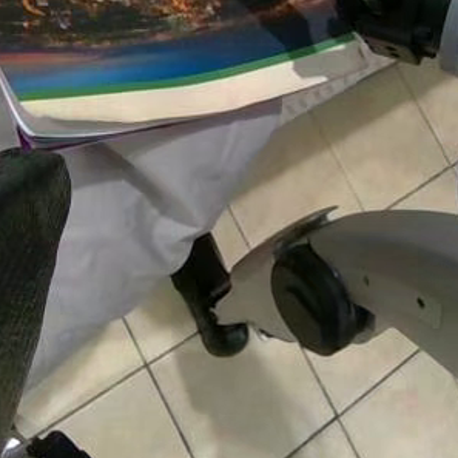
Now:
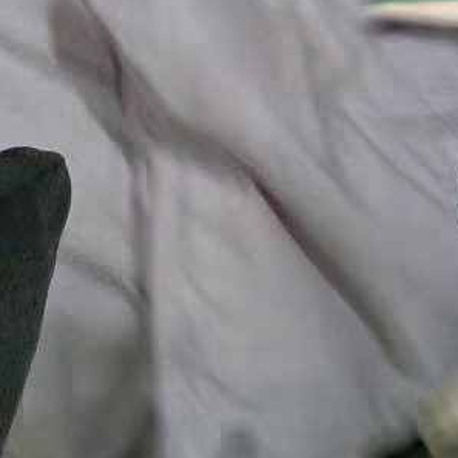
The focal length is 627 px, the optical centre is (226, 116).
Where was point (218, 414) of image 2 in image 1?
hidden
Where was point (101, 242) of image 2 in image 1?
out of view
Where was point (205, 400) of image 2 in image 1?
hidden
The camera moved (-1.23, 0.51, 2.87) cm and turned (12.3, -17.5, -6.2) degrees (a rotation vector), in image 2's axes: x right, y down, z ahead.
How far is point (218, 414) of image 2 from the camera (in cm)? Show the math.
Match in image 1: hidden, so can't triangulate
Depth by eye ≈ 22.3 cm
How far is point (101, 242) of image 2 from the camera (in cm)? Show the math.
Match in image 1: out of view, so can't triangulate
Depth by eye ≈ 25.2 cm
